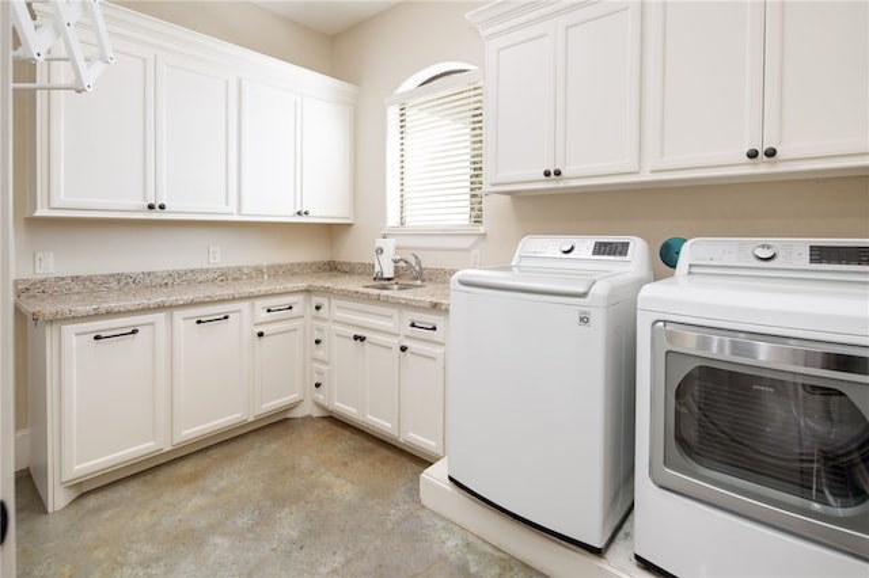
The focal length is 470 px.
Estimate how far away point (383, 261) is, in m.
3.262
